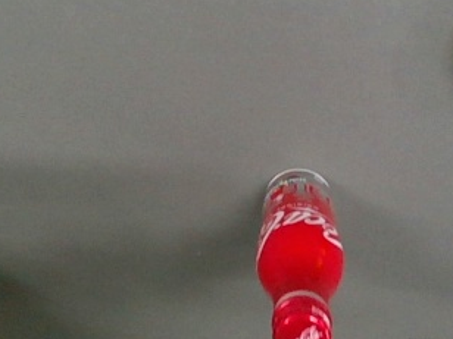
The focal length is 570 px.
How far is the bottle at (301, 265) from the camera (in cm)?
31.7
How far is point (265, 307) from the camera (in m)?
0.465
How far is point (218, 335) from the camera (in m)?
0.471
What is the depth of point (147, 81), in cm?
41.6
